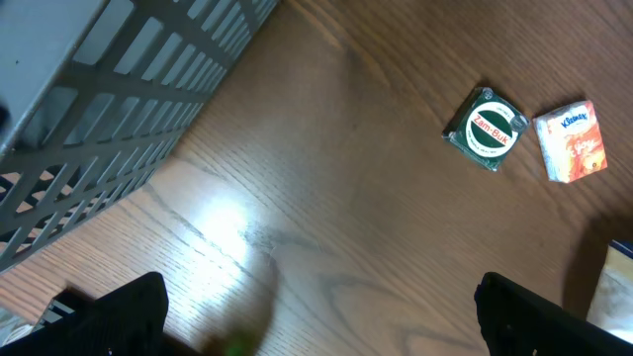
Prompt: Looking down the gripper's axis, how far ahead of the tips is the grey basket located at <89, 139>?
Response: Approximately 7.2 cm.

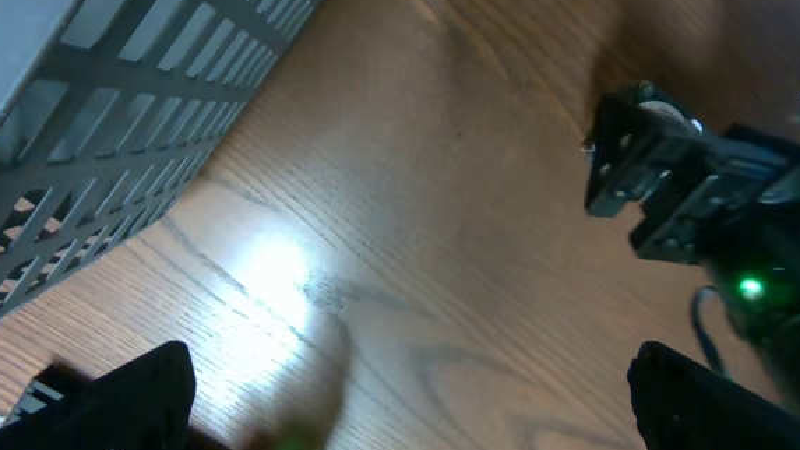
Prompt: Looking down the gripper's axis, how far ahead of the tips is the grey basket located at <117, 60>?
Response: Approximately 6.5 cm.

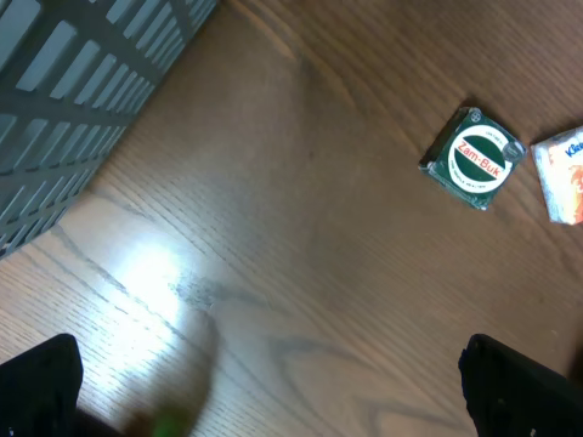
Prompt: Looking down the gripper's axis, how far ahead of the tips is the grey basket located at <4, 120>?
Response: Approximately 7.2 cm.

